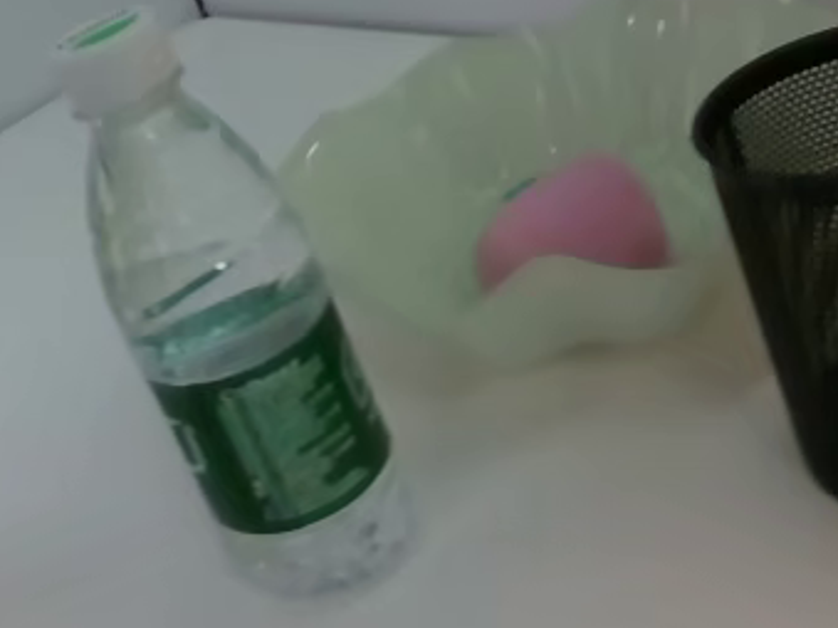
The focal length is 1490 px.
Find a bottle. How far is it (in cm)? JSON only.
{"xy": [243, 337], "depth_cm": 40.6}
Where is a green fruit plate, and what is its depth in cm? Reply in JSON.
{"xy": [404, 199], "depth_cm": 59.3}
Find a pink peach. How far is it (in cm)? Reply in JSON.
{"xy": [577, 221], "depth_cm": 48.6}
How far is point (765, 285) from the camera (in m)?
0.37
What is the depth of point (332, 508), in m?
0.42
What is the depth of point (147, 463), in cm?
54.2
